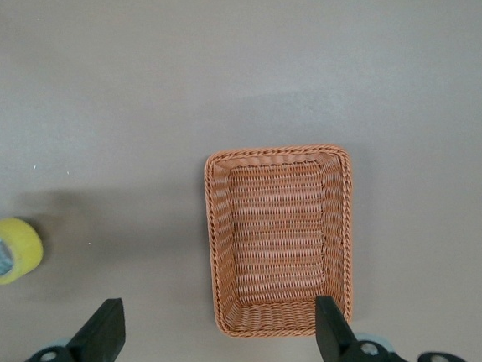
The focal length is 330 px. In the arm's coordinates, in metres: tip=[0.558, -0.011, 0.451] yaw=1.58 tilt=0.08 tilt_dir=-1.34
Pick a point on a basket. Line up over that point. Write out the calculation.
Basket: pixel (278, 149)
Going straight down, the gripper lands at: (253, 184)
Offset right in the picture ≈ 0.046 m
Offset up in the picture ≈ 0.066 m
Picture right, in the arm's axes = (cos(yaw), sin(yaw)) = (cos(1.58), sin(1.58)) = (-0.009, 1.000)
Picture up, in the arm's axes = (-sin(yaw), cos(yaw)) = (-1.000, -0.009)
Move = offset right · picture right + offset up · picture up = 0.046 · (-0.009, 1.000) + 0.066 · (-1.000, -0.009) = (-0.066, 0.045) m
New position = tip + move = (0.558, -0.011) + (-0.066, 0.045) = (0.492, 0.034) m
Distance to move = √((-0.066)² + 0.045²) = 0.080 m
Lined up before the move (within 0.02 m)? 0.080 ≥ 0.02, so no
